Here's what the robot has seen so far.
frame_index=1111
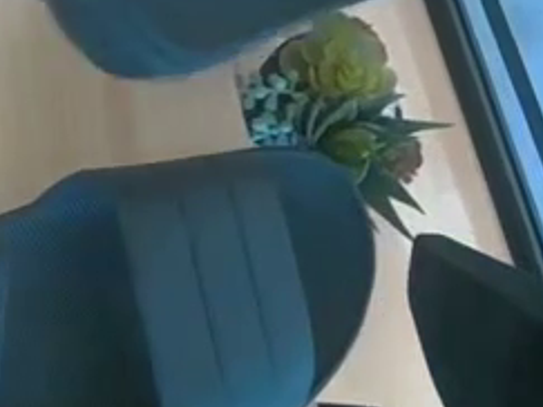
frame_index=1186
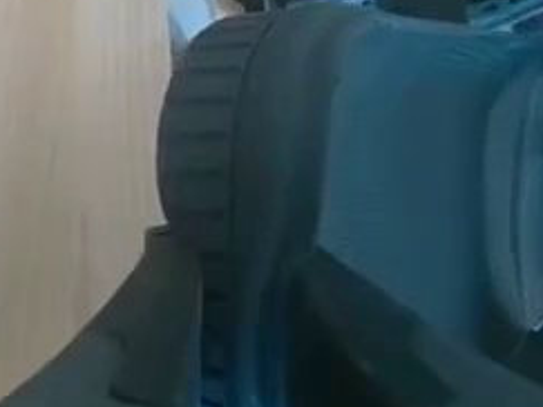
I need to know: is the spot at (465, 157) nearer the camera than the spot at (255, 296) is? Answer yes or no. No
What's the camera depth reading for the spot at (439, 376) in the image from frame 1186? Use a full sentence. The camera sees the spot at (439, 376) in the image from frame 1186 at a depth of 6.8 cm.
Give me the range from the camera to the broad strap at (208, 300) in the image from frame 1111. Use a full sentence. Seen from the camera, the broad strap at (208, 300) in the image from frame 1111 lies at a depth of 21.4 cm.
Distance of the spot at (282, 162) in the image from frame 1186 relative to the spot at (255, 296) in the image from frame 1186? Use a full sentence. The vector from the spot at (255, 296) in the image from frame 1186 to the spot at (282, 162) in the image from frame 1186 has a length of 1.9 cm.
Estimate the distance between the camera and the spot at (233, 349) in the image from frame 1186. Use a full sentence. The spot at (233, 349) in the image from frame 1186 sits 10.1 cm from the camera.
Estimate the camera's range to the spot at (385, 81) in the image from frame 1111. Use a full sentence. The distance from the camera to the spot at (385, 81) in the image from frame 1111 is 45.7 cm.
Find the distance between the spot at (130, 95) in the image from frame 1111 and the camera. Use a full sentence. Along the camera's viewing axis, the spot at (130, 95) in the image from frame 1111 is 27.9 cm out.
